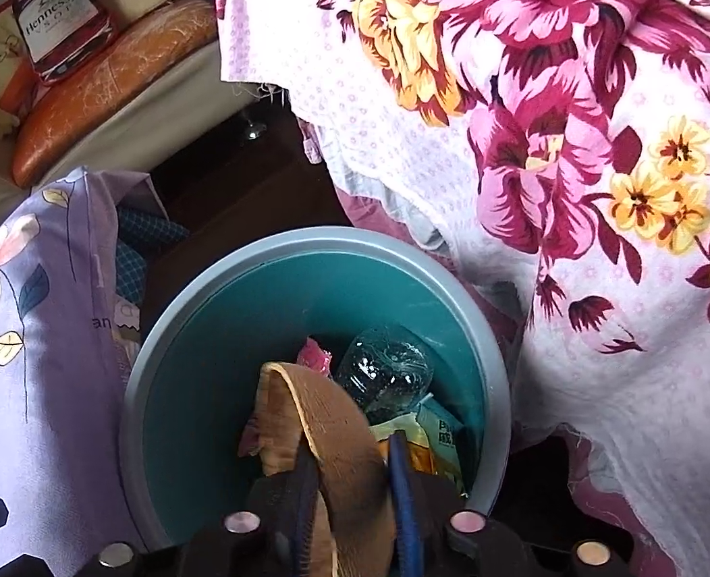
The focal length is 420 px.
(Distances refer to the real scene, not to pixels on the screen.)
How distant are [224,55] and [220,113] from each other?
59.0 centimetres

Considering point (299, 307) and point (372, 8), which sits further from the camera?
point (299, 307)

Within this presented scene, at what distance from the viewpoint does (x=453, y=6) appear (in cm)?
17.1

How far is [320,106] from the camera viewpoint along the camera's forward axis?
1.236 feet

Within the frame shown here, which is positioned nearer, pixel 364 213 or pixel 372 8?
pixel 372 8

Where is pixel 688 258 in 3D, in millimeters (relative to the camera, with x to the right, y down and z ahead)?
(115, -15, 110)

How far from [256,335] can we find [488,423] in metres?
0.197

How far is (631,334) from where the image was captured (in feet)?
0.469

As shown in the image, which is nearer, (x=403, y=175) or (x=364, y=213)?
(x=403, y=175)

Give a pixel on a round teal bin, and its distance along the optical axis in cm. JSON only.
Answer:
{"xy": [196, 392], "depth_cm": 28.5}

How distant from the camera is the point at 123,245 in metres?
0.420

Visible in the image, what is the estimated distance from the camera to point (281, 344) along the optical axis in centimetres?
33.7

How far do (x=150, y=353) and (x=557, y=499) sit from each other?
434 mm

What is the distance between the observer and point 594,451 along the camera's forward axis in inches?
10.58

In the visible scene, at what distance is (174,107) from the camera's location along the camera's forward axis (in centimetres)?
87.3

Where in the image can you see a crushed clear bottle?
(385,365)

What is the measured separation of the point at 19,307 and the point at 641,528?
56.2cm

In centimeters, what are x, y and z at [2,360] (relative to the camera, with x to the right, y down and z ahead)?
(-26.1, 4.3, 22.1)

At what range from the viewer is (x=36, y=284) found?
259 millimetres
